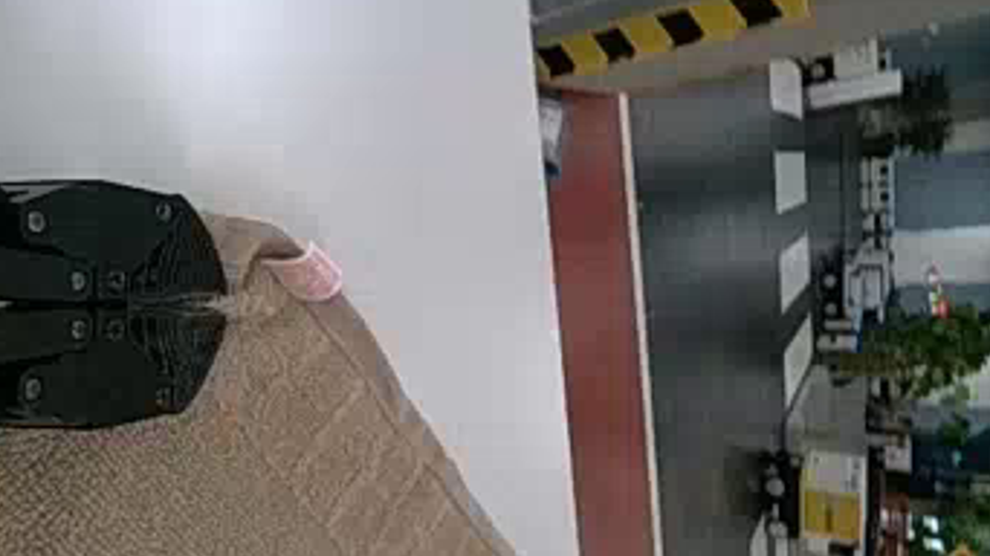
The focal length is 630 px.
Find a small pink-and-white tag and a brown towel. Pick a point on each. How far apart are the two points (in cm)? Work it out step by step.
Small pink-and-white tag: at (308, 273), depth ≈ 25.0 cm
Brown towel: at (261, 522), depth ≈ 24.2 cm
Difference in the image plane ≈ 9.8 cm
Depth difference = 25.0 − 24.2 = 0.8 cm
Straight-line distance = √(difference in the image plane² + depth difference²) = √(9.8² + 0.8²) = 9.8 cm
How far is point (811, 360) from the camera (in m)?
7.427
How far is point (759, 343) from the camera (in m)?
4.996
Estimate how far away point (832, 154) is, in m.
8.959
